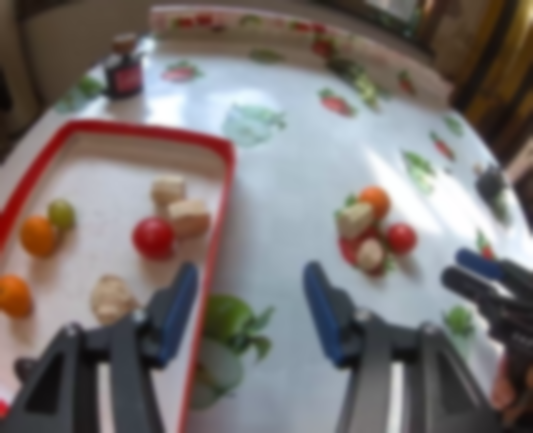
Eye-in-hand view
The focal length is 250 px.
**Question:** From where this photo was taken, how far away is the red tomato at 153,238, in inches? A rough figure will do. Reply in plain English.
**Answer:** The depth of the red tomato at 153,238 is 6 in.

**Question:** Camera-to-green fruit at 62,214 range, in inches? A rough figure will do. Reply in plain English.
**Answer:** The camera depth at the green fruit at 62,214 is 6 in.

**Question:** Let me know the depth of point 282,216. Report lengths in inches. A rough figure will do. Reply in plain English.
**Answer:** The distance between the lens and point 282,216 is 9 in.

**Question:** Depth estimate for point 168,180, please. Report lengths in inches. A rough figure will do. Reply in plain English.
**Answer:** Judging by eye, point 168,180 is 7 in from the camera.

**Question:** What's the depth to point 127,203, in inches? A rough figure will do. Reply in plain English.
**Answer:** The estimated depth of point 127,203 from the camera is 8 in.

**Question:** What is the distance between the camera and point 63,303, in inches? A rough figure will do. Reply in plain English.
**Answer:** Point 63,303 appears at a camera distance of 5 in.

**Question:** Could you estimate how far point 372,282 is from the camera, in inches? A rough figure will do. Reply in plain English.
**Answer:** Point 372,282 sits 8 in from the camera.

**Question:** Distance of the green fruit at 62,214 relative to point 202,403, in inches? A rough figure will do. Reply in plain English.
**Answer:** The real-world distance between point 202,403 and the green fruit at 62,214 is approximately 7 in.

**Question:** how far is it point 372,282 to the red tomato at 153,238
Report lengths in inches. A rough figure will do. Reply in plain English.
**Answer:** Straight-line distance, point 372,282 to the red tomato at 153,238: 8 in.

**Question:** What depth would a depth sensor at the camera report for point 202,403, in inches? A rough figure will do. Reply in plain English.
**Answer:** Relative to the camera, point 202,403 sits at a depth of 5 in.

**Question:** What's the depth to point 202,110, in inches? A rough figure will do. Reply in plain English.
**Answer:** From where the picture was taken, point 202,110 is about 11 in away.

